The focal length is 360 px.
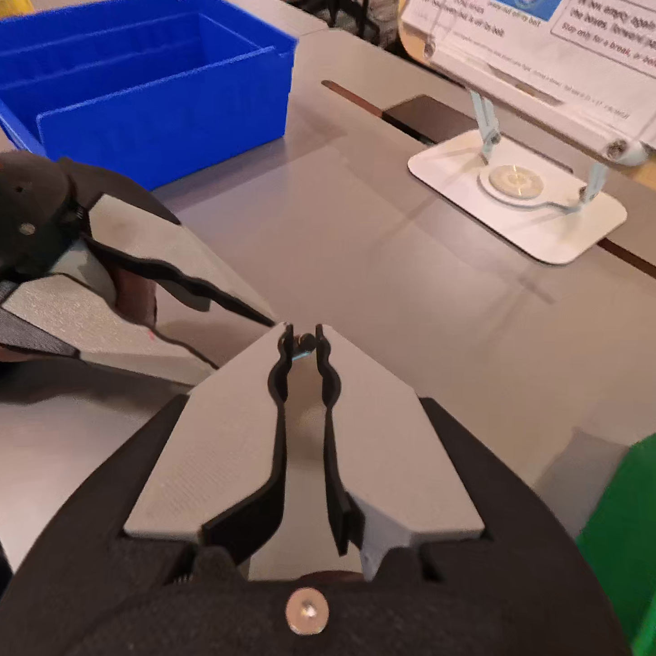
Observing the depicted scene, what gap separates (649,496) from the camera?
0.202 meters

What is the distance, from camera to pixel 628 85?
0.955ft

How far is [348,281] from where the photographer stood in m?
0.362

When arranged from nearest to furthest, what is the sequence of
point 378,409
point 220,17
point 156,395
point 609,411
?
point 378,409
point 156,395
point 609,411
point 220,17

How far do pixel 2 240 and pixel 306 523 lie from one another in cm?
22.3

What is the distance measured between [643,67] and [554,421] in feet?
0.835

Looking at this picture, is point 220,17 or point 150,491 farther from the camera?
point 220,17

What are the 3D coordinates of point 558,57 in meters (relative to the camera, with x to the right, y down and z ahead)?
(0.176, -0.205, 0.316)

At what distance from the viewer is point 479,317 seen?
35.1 cm

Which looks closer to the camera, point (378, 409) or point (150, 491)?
point (150, 491)

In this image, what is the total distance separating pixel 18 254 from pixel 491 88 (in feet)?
1.213

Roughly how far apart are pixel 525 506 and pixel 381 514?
0.028 m

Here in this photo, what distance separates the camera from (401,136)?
1.753 ft

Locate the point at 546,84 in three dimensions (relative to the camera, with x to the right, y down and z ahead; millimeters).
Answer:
(173, -190, 324)

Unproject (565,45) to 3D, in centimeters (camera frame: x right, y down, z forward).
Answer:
(17.9, -21.1, 31.2)

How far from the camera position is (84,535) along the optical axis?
0.186 feet

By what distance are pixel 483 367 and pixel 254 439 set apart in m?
0.281

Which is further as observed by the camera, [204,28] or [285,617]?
[204,28]

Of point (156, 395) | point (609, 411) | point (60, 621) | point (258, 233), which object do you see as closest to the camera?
point (60, 621)

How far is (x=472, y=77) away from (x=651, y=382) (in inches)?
11.99

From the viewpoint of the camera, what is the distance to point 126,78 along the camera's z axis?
19.60 inches

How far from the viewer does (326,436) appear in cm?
8.3

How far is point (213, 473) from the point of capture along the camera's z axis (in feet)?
0.229
